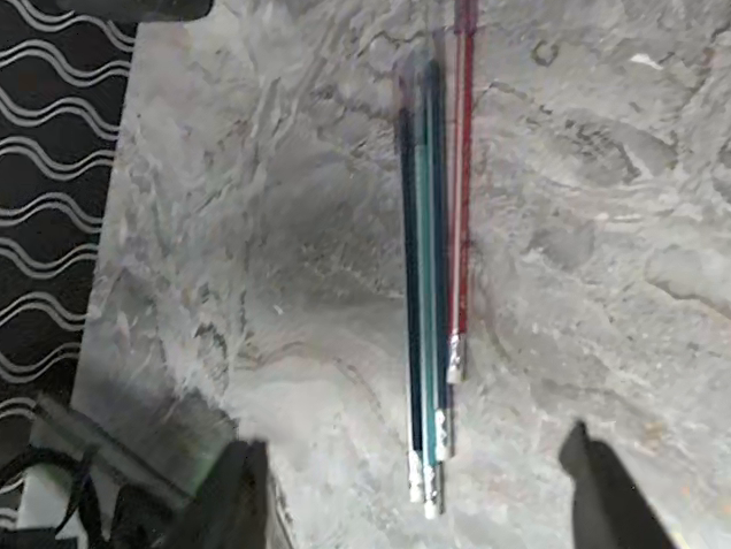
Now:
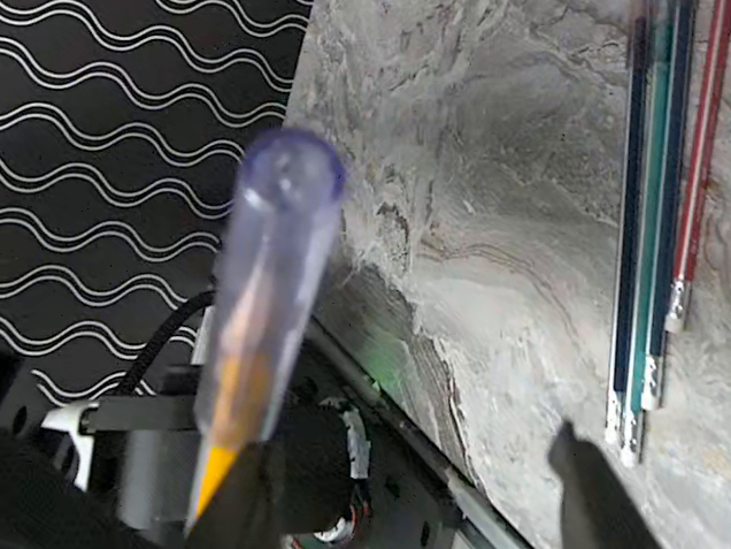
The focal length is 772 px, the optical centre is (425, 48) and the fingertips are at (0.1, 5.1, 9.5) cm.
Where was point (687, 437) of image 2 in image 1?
[477, 477]
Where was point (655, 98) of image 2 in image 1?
[421, 176]
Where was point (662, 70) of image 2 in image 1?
[423, 151]
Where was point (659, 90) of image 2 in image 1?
[423, 169]
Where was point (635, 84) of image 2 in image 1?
[403, 167]
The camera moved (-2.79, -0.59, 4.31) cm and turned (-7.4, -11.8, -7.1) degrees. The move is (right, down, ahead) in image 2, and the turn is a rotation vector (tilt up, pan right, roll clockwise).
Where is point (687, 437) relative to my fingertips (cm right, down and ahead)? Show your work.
Match in image 1: (477, 477)
Lens distortion: small
Corrected for the turn = (477, 477) rotated by (7.4, 11.8, 7.1) degrees = (586, 377)
Shift in x = 586 − 687 = -101 px
Pixels from centre = 586 − 425 = 161 px
Depth = (focal length × move right − pixels from centre × move ahead) / shift = (772 × (-2.79) − 161 × 4.31) / (-101) = (-2153.88 − 693.91) / (-101) = -2847.79 / (-101) = 28.2 cm
Right of the camera ≈ 9.6 cm
Down from the camera ≈ 13.2 cm
Offset = (right, down, depth) − fingertips = (9.6, 13.2, 28.2) − (0.1, 5.1, 9.5) = (9.5, 8.1, 18.7) cm
Is that point where the fingertips would close? no
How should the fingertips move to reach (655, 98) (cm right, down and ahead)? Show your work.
Match in image 1: (421, 176)
Lens distortion: small
Corrected for the turn = (421, 176) rotated by (7.4, 11.8, 7.1) degrees = (571, 85)
Shift in x = 571 − 655 = -84 px
Pixels from centre = 571 − 425 = 146 px
Depth = (focal length × move right − pixels from centre × move ahead) / shift = (772 × (-2.79) − 146 × 4.31) / (-84) = (-2153.88 − 629.26) / (-84) = -2783.14 / (-84) = 33.1 cm
Right of the camera = (x − centre x) × depth / focal length = (655 − 425) × 33.1 / 772 = 9.9 cm
Down from the camera = (y − centre y) × depth / focal length = (98 − 48) × 33.1 / 772 = 2.1 cm
Offset = (right, down, depth) − fingertips = (9.9, 2.1, 33.1) − (0.1, 5.1, 9.5) = (9.8, -3.0, 23.6) cm
Is that point where the fingertips would close? no
